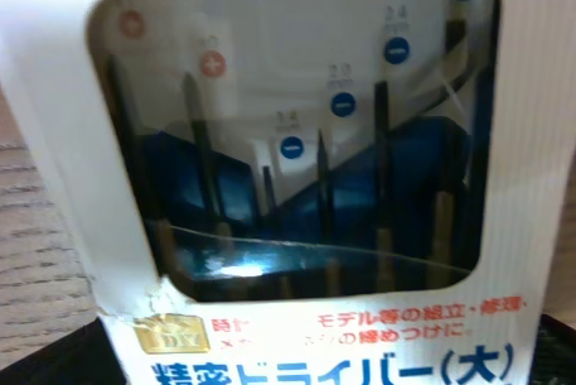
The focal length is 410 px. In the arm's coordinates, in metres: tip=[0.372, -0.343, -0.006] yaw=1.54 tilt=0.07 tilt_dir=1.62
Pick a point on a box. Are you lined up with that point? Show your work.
Box: pixel (256, 111)
Where the gripper would land: (320, 349)
Error right in the picture ≈ -0.011 m
Error up in the picture ≈ 0.057 m
Picture right, in the arm's axes = (cos(yaw), sin(yaw)) = (cos(1.54), sin(1.54)) = (0.031, 1.000)
Picture up, in the arm's axes = (-sin(yaw), cos(yaw)) = (-1.000, 0.031)
Move = error right · picture right + error up · picture up = -0.011 · (0.031, 1.000) + 0.057 · (-1.000, 0.031) = (-0.057, -0.009) m
Target = tip + move = (0.372, -0.343) + (-0.057, -0.009) = (0.315, -0.352) m
Distance to move = √((-0.057)² + (-0.009)²) = 0.058 m
Lined up (within 0.02 m)? 0.058 ≥ 0.02, so no
